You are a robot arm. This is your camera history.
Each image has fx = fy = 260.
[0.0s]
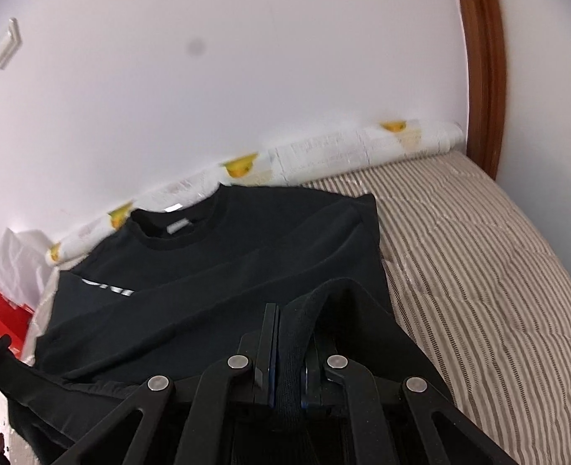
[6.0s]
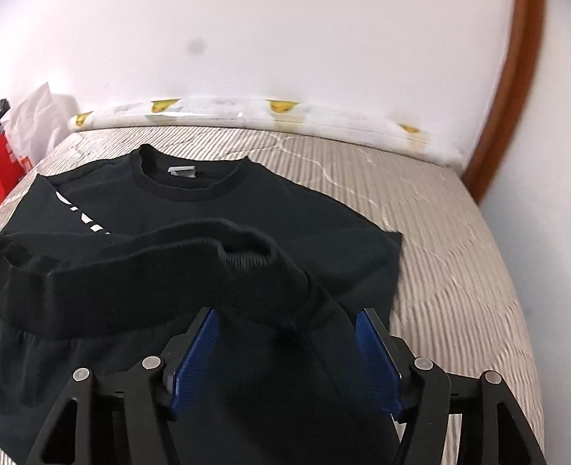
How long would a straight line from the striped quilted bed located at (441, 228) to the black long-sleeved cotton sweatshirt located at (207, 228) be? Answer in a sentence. My estimate is 325 millimetres.
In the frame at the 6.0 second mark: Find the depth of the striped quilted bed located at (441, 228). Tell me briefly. Maybe 329 millimetres.
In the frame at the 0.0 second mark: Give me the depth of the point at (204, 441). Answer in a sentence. It's 42 millimetres away.
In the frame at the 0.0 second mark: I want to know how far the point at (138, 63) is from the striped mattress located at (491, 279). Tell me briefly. Around 553 millimetres.
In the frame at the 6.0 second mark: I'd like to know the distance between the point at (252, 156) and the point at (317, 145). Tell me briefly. About 126 millimetres, straight-line.
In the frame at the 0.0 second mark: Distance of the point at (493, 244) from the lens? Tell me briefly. Estimated at 233 millimetres.
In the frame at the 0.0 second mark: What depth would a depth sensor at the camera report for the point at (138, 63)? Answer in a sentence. The point at (138, 63) sits about 289 millimetres away.
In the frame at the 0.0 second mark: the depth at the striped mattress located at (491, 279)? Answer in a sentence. That's 207 millimetres.
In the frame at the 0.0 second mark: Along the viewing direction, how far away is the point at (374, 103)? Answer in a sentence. Its depth is about 375 millimetres.
